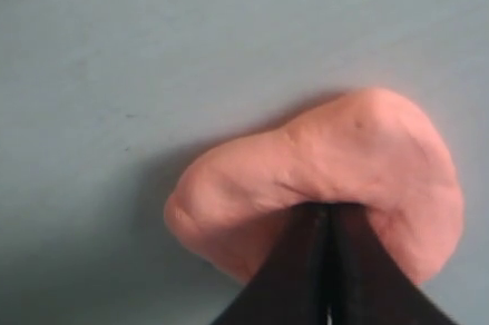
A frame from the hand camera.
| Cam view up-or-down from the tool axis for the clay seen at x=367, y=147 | up |
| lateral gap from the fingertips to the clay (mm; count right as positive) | 7 |
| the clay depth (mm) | 111 |
